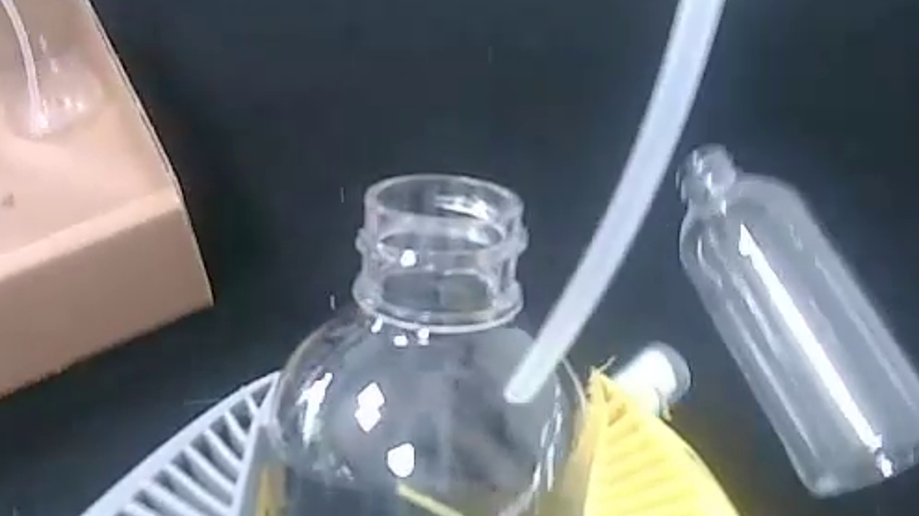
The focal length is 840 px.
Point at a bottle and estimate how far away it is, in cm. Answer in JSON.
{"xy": [843, 396], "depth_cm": 23.9}
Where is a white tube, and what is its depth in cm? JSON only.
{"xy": [533, 375], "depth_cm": 10.8}
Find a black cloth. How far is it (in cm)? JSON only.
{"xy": [344, 13], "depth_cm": 40.7}
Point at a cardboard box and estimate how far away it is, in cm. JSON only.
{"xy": [64, 257], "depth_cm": 24.6}
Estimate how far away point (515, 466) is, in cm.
10.4
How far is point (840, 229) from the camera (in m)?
0.322
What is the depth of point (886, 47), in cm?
38.0
